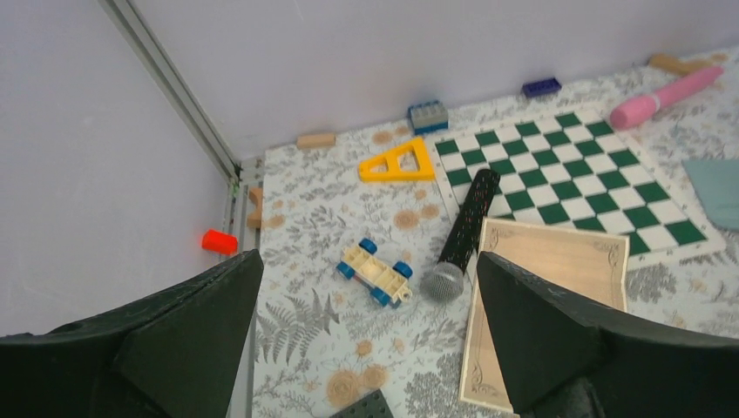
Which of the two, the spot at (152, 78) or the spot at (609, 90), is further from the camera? The spot at (609, 90)
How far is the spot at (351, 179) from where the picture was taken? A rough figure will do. 67 cm
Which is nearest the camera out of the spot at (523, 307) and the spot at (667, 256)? The spot at (523, 307)
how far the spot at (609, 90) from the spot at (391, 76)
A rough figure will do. 41 cm
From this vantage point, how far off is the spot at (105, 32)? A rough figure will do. 48 cm
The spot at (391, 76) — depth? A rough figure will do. 67 cm
